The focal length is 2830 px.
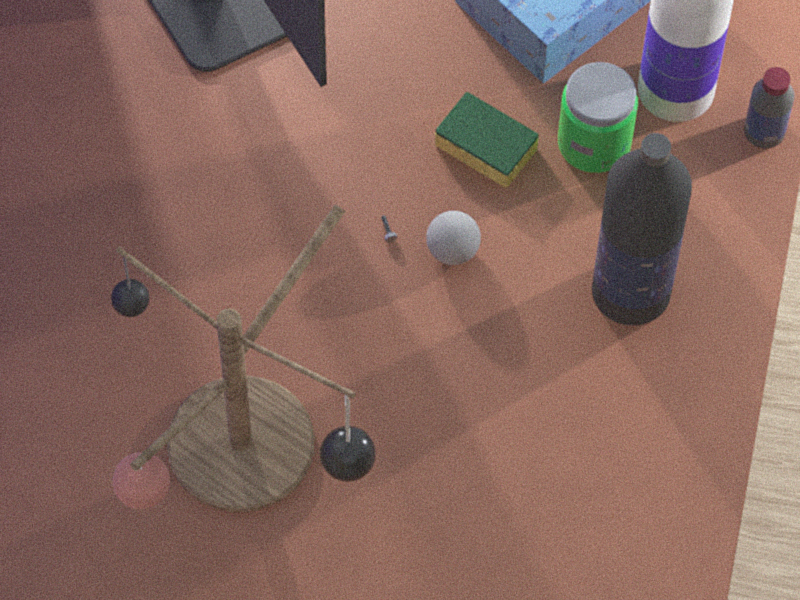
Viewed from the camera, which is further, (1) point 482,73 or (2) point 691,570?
(1) point 482,73

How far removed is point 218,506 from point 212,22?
610 millimetres

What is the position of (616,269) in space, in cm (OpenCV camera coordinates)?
(23.0, -3.2, 300.3)

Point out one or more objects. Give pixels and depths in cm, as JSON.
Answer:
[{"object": "bottle", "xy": [769, 109], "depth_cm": 313.6}, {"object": "ball", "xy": [453, 238], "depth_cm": 308.5}]

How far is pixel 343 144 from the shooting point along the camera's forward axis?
320.5 centimetres

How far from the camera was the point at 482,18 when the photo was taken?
10.708 ft

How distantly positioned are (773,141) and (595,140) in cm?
21.9

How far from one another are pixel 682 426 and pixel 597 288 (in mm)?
177

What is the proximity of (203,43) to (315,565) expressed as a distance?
65.7cm

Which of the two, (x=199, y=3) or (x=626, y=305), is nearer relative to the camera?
(x=626, y=305)

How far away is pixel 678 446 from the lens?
303.3 centimetres

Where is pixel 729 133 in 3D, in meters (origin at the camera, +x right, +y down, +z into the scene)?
(0.375, -0.189, 3.216)

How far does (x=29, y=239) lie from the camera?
314.4cm

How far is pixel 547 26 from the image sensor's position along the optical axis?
125.32 inches

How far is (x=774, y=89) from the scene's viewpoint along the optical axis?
3112 mm

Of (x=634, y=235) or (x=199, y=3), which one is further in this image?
(x=199, y=3)

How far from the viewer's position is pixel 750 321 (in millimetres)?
3104

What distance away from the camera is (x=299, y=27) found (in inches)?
120.33
